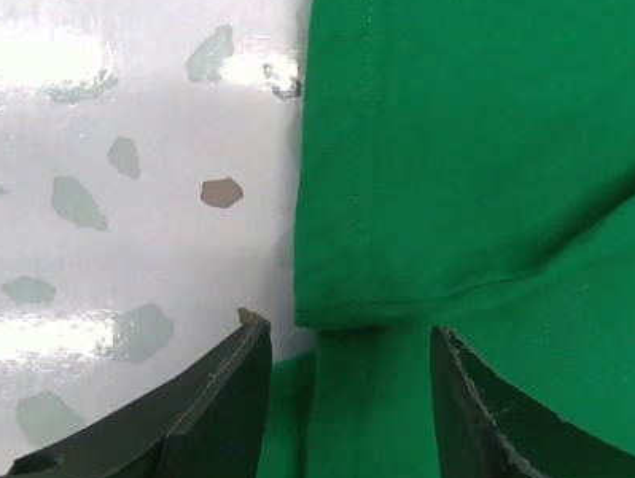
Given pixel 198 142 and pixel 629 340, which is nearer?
pixel 198 142

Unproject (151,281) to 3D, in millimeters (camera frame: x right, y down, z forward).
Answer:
(-42, 11, 163)

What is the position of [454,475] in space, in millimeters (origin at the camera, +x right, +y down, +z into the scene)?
(23, 40, 102)

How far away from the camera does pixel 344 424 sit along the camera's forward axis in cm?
17.2

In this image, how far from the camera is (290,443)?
172 mm

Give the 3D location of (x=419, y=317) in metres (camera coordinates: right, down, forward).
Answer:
(0.028, 0.021, 0.167)

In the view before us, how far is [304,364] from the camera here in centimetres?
16.9

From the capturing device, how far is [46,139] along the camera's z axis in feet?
0.505

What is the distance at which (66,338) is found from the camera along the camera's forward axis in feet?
0.533

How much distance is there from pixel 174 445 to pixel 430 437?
11.3 centimetres

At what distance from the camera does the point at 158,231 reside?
0.161m

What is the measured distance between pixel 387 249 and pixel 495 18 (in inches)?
2.67

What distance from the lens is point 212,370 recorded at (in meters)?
0.113

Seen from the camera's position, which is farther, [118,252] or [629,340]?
[629,340]

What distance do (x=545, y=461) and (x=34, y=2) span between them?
5.69 inches

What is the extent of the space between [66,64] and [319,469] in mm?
122

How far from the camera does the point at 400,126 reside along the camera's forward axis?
160mm

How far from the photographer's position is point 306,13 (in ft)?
0.513

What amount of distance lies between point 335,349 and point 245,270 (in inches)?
1.25

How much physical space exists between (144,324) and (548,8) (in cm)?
13.6
